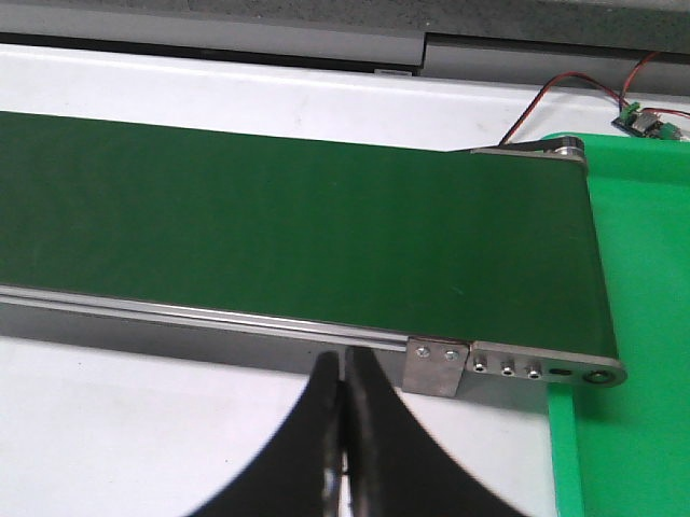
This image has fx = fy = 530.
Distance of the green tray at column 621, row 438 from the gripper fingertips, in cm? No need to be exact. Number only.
27
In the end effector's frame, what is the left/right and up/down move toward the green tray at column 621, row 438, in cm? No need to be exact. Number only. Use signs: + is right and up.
16, -14
